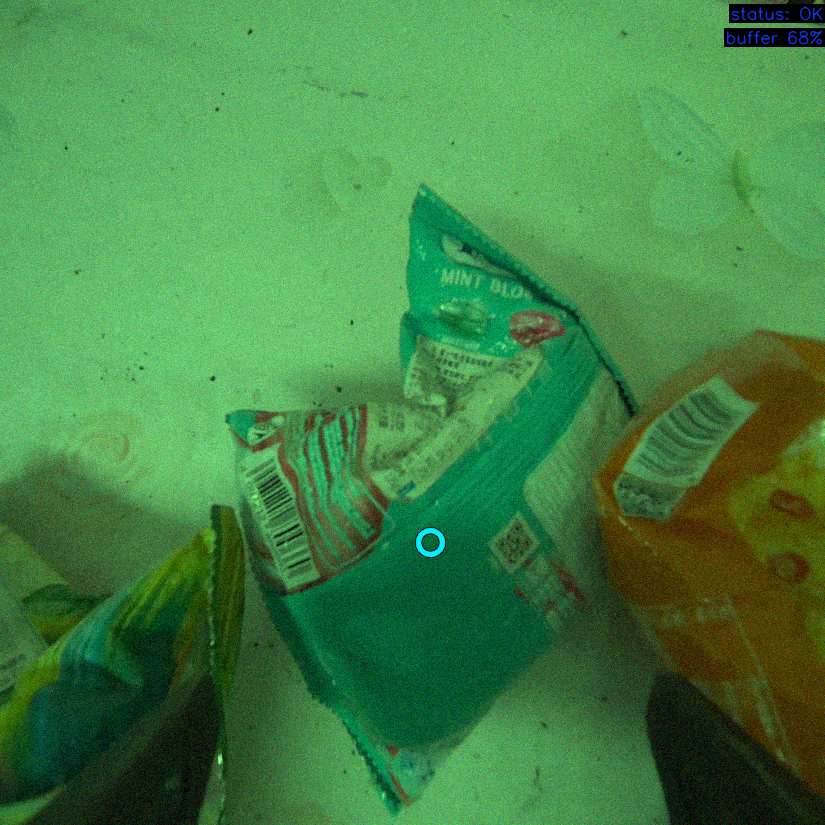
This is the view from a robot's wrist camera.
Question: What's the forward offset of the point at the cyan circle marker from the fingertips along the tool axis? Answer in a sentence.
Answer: For the fingertips to be even with the point at the cyan circle marker, the arm must advance 3.1cm.

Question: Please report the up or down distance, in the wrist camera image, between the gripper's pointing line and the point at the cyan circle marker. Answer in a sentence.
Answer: In the wrist view, the vertical jog that puts the tool tip in line with the point at the cyan circle marker is 1.4cm up.

